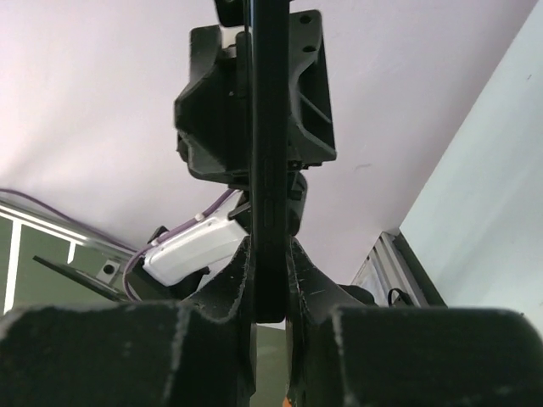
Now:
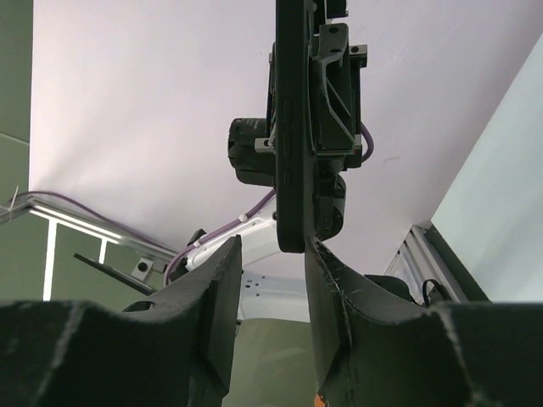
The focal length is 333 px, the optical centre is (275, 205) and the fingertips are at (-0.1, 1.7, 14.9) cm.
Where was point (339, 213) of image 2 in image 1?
[296, 215]
